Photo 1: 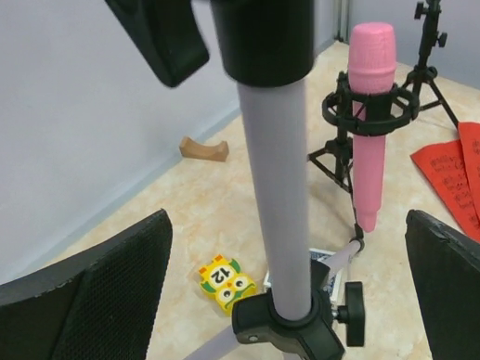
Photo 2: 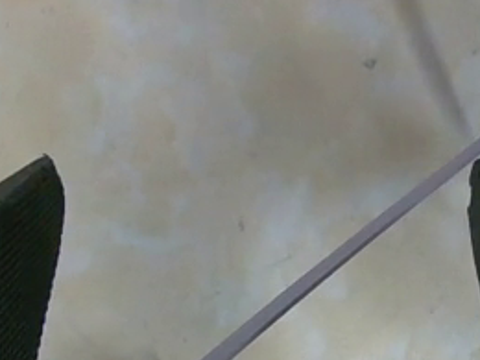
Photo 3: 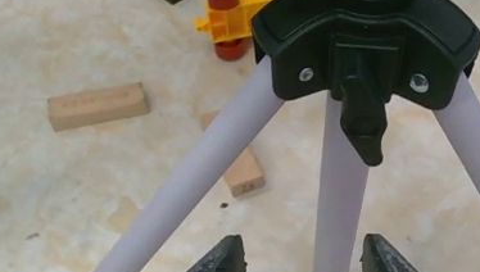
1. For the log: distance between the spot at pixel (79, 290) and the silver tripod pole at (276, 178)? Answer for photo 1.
About 2.5 inches
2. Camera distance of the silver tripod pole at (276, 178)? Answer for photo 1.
About 5.0 inches
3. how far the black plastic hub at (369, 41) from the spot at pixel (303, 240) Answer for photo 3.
About 10.4 inches
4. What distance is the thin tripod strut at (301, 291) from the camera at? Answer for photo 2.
About 9.7 inches
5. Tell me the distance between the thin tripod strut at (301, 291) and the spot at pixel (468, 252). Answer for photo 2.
About 2.0 inches
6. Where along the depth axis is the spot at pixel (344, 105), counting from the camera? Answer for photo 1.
About 15.1 inches
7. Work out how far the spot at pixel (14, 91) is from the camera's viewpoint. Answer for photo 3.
About 19.8 inches
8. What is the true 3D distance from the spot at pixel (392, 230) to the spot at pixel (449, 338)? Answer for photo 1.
About 17.9 inches
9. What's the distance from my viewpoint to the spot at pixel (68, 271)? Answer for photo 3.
About 15.2 inches
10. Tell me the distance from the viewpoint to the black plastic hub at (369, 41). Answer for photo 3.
About 5.6 inches
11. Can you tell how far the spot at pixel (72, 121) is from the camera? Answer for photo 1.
About 22.1 inches
